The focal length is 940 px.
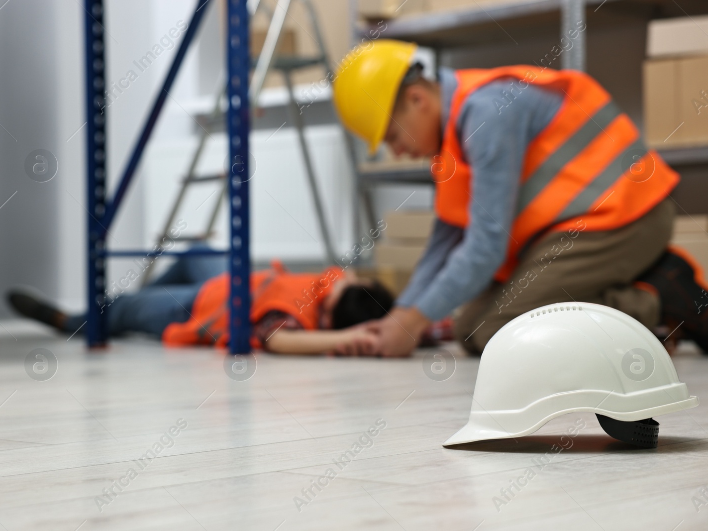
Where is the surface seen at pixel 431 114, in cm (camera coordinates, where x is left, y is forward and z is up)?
(-20, 245, 39)

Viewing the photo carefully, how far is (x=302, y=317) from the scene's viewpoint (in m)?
2.75

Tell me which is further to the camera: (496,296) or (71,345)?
(71,345)

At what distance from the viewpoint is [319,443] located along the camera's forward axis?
115 centimetres

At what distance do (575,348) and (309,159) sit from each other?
10.0 feet

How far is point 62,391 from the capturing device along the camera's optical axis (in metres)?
1.78

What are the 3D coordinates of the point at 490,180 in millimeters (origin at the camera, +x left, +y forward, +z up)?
(-328, 2263, 203)

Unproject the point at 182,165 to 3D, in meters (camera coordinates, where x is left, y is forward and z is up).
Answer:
(0.86, 4.70, 0.50)

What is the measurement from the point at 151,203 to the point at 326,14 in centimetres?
135

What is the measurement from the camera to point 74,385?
1894 millimetres

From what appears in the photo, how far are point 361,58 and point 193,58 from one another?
97.9 inches

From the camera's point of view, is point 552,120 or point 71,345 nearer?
point 552,120

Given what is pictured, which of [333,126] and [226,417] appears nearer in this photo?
[226,417]

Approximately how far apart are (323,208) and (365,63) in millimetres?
1776

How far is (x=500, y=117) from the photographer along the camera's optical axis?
7.50ft

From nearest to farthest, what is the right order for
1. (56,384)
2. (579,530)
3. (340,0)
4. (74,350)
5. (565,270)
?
1. (579,530)
2. (56,384)
3. (565,270)
4. (74,350)
5. (340,0)

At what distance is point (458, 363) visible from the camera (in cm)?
232

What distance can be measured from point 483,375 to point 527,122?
4.50ft

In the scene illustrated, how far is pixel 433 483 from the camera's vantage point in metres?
0.89

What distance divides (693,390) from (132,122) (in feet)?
12.7

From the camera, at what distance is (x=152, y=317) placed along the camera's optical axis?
327 centimetres

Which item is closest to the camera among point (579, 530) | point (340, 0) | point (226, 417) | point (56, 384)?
point (579, 530)

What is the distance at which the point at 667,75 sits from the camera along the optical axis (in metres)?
3.10
